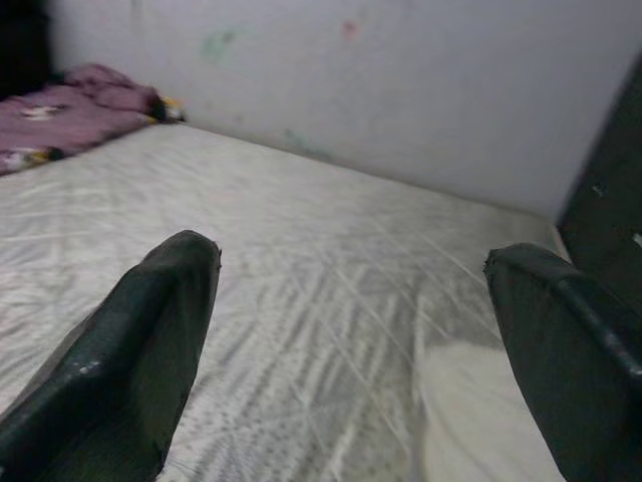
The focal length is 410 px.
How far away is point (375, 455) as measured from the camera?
0.50 m

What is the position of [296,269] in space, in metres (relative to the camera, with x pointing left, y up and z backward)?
(0.049, -0.066, -0.797)

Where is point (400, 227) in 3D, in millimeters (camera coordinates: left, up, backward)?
(-195, 21, -1011)

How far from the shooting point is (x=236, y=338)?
2.035ft

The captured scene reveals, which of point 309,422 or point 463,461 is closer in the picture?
point 463,461

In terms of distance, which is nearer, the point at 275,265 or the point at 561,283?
the point at 561,283

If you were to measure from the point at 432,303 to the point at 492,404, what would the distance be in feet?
1.26

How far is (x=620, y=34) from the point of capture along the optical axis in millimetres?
939

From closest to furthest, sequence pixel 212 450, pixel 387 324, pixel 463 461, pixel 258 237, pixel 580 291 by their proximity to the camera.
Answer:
pixel 580 291 → pixel 463 461 → pixel 212 450 → pixel 387 324 → pixel 258 237

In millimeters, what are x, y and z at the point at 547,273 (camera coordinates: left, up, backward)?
(-44, -7, -79)

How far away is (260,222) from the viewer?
932mm

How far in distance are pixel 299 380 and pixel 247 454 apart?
0.414 feet

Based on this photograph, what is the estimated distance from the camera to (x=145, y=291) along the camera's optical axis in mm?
67

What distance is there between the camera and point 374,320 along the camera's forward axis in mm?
704

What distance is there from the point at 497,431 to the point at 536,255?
1.093 feet

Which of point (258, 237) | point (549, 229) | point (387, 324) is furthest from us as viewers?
point (549, 229)

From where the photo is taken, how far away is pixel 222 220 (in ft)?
3.01

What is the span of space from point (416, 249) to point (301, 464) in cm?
56.6

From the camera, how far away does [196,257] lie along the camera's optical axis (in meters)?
0.09

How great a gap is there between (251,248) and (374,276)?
0.26 meters

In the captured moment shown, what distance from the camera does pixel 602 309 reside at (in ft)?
0.22

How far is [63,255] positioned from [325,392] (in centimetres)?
53.1

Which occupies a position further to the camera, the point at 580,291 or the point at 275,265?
the point at 275,265
